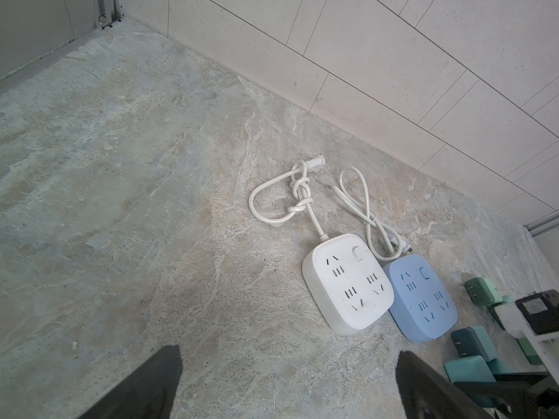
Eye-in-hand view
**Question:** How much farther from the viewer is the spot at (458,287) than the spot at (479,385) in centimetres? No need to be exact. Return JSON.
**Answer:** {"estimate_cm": 15}

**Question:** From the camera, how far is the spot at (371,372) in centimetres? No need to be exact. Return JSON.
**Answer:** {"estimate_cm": 24}

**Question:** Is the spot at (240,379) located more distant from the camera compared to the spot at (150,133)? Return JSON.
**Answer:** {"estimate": false}

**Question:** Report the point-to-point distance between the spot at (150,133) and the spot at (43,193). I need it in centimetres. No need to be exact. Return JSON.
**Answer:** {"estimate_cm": 12}

